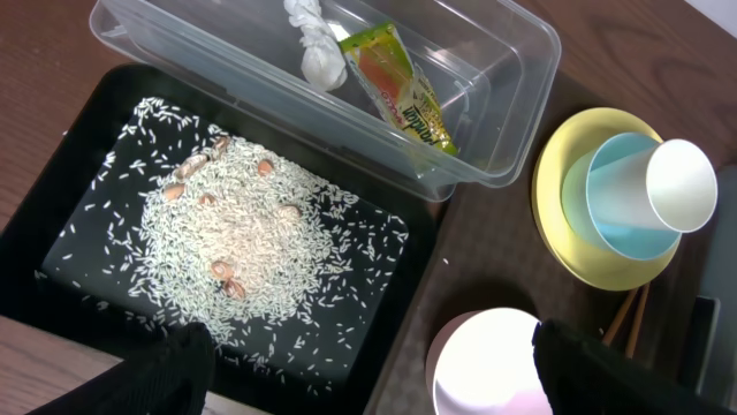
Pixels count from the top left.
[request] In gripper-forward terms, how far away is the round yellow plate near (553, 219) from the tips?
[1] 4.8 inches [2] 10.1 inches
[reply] [2] 10.1 inches
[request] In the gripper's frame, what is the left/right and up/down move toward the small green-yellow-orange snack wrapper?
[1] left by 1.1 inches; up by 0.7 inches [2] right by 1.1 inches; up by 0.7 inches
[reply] [2] right by 1.1 inches; up by 0.7 inches
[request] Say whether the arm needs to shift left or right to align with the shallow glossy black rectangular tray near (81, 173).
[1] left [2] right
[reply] [1] left
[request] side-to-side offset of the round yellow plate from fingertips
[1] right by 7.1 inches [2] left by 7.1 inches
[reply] [1] right by 7.1 inches
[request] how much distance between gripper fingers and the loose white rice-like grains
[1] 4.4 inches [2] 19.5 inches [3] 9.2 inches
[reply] [3] 9.2 inches
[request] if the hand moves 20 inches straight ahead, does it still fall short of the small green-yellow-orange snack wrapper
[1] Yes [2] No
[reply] [2] No
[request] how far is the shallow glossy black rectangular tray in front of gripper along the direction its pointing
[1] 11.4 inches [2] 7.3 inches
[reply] [2] 7.3 inches
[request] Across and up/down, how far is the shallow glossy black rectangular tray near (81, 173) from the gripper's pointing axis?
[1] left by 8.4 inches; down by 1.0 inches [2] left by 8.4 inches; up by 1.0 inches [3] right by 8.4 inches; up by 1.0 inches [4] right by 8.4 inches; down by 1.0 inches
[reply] [1] left by 8.4 inches; down by 1.0 inches
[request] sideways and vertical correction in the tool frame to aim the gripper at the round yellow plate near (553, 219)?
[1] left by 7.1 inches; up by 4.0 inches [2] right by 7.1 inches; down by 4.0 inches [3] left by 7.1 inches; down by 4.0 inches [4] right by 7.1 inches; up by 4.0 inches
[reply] [2] right by 7.1 inches; down by 4.0 inches
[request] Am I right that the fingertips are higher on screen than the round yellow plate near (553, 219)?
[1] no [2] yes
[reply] [1] no
